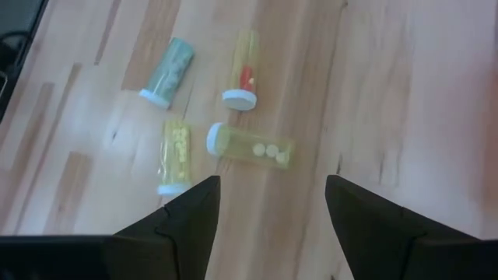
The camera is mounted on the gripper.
left or right to line up w/ the pill bottles at pixel 249,145? Tell me briefly. Answer: The pill bottles at pixel 249,145? left.
How much further along its pointing direction must the tool tip go to reach the level of the pill bottles at pixel 249,145? Tell me briefly. Answer: 8.9cm in the pointing direction.
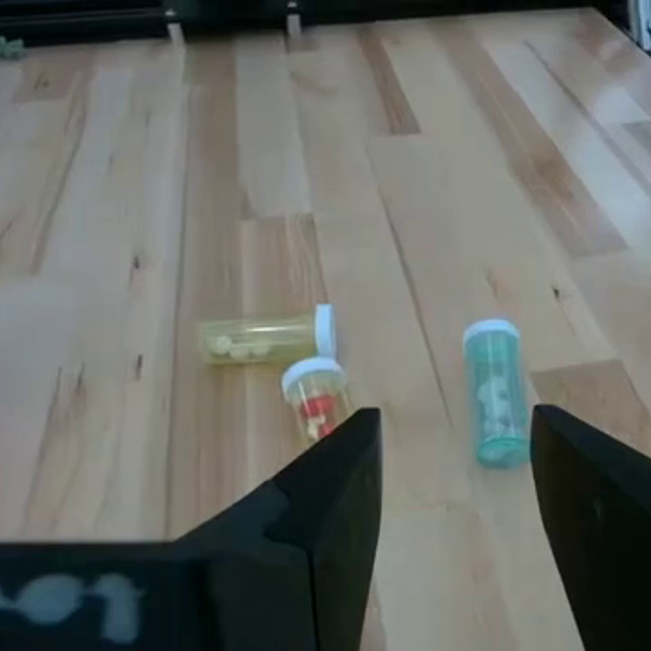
left or right to line up w/ the pale teal-green bottle at pixel 494,391? Tell me briefly. Answer: The pale teal-green bottle at pixel 494,391? right.
How much further along its pointing direction must the tool tip go to reach the level of the pale teal-green bottle at pixel 494,391? Tell me briefly. Answer: 13.3cm in the pointing direction.
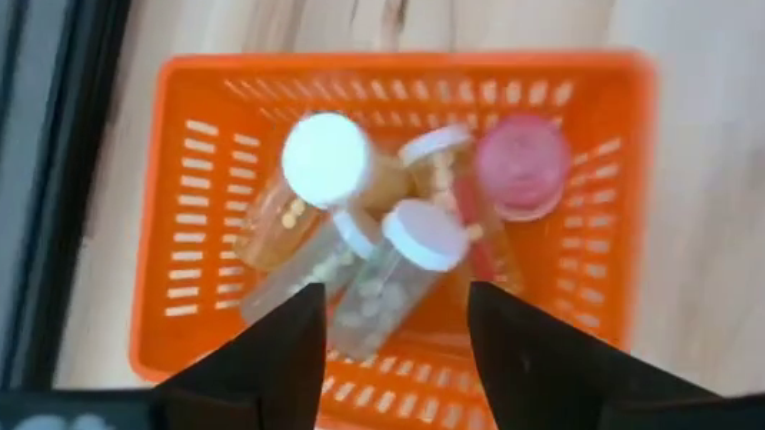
left or right to line up w/ the basket at pixel 186,176? Tell me briefly. Answer: The basket at pixel 186,176? left.
How much further along its pointing direction must the tool tip go to reach the level of the bottles at pixel 392,253? Tell me briefly. Answer: 3.0cm in the pointing direction.
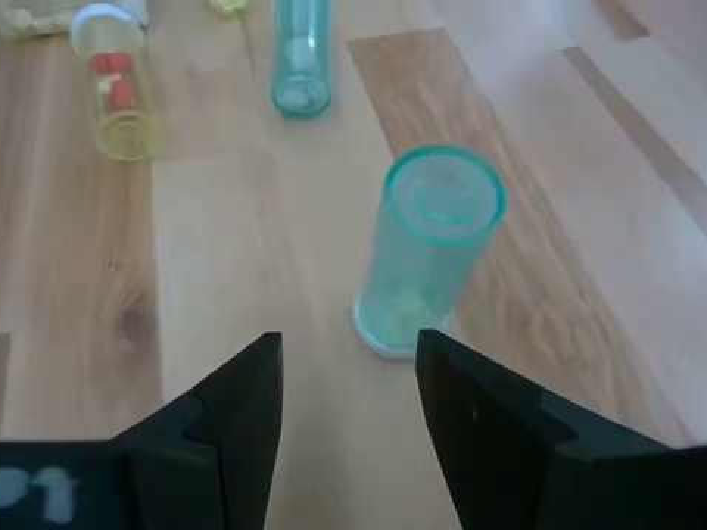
left or right to line up w/ the upright teal bottle at pixel 421,252? Tell me briefly. Answer: The upright teal bottle at pixel 421,252? right.
